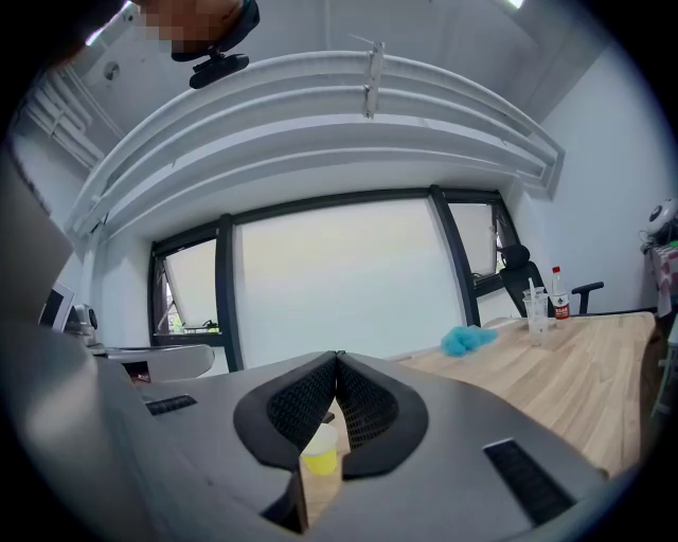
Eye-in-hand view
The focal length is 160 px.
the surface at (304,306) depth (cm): 94.3
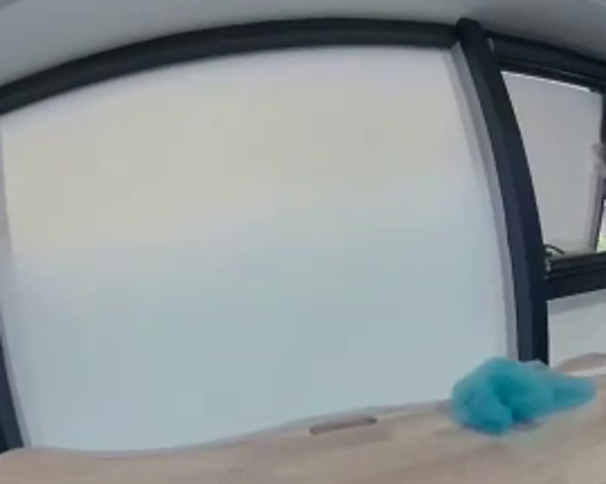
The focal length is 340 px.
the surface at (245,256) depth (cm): 86.7
